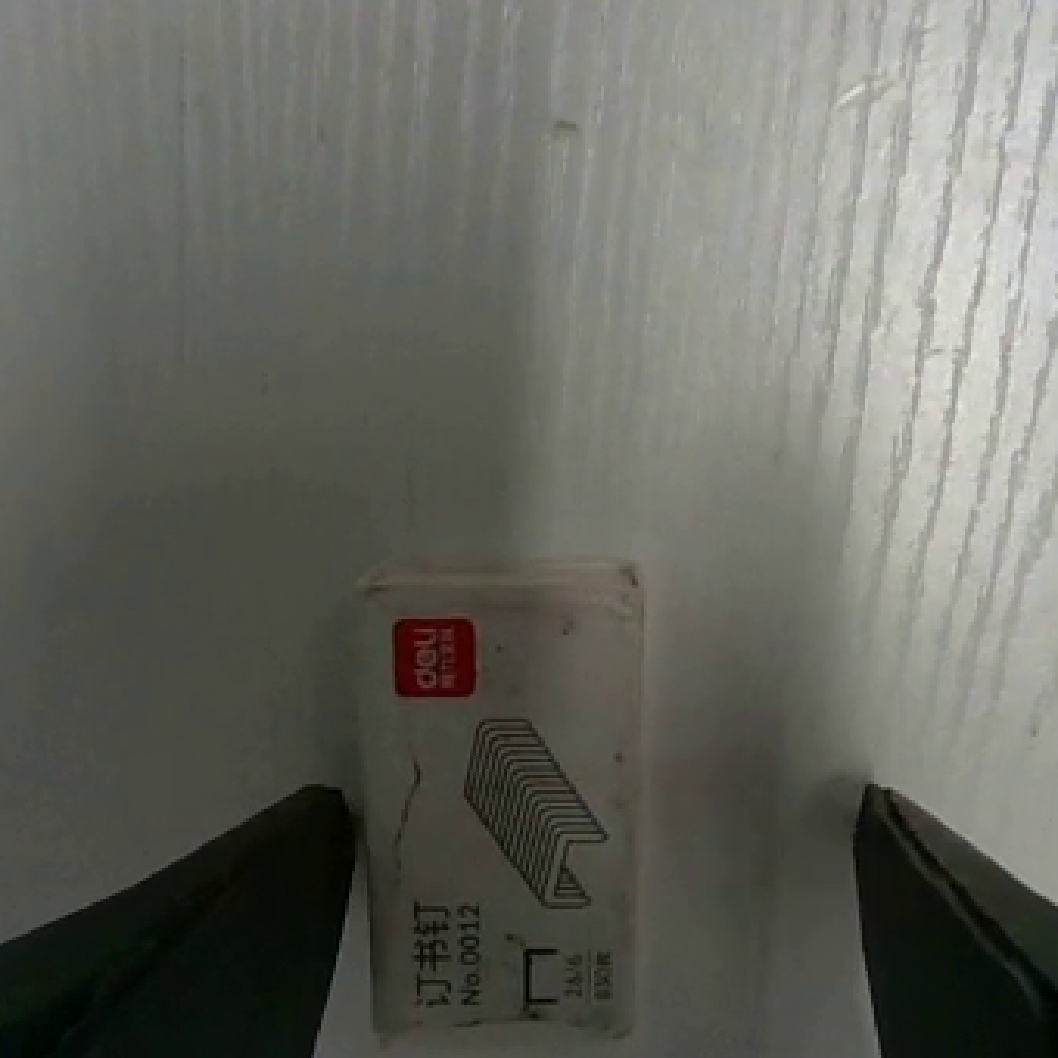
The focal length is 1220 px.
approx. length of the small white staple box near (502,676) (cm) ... 5.2
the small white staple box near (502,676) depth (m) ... 0.130
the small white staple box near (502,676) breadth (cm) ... 3.0
